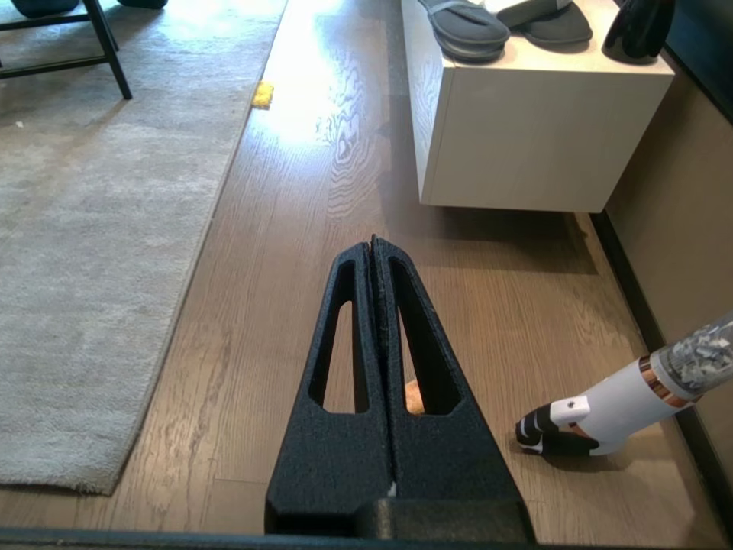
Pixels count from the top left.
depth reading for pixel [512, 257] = 1115 mm.
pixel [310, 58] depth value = 1712 mm.
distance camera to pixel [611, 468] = 800 mm.
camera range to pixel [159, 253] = 1031 mm.
